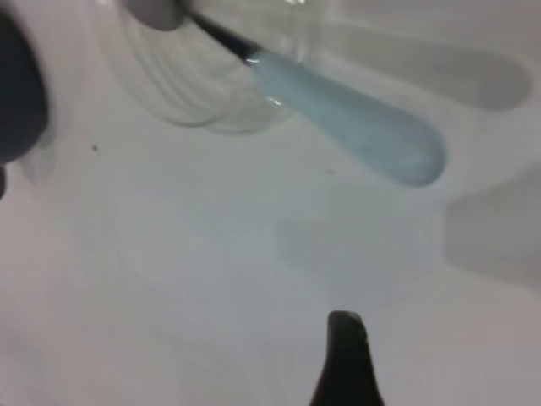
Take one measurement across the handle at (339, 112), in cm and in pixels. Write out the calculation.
Real size ~ 7.5 cm
Edges: (250, 64), (443, 168)
Size in the image = sqrt((443 - 250)**2 + (168 - 64)**2) = 219 px
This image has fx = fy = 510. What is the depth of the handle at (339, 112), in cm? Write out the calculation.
Distance from the camera = focal length * real size / size in the image = 510 * 7.5 / 219 = 17.5 cm
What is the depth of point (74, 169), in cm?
30.1
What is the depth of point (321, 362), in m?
0.23
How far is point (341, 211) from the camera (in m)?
0.18
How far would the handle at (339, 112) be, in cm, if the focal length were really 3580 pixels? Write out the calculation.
Distance from the camera = focal length * real size / size in the image = 3580 * 7.5 / 219 = 122.6 cm
